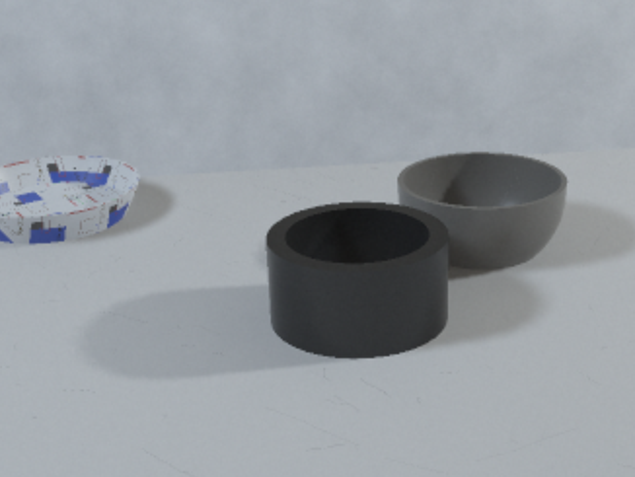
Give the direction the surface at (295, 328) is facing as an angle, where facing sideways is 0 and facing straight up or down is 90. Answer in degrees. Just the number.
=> 0
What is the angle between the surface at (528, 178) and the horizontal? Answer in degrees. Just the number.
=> 84
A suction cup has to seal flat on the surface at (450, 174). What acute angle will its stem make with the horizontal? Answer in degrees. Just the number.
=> 6
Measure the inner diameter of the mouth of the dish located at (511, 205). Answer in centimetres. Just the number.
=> 9
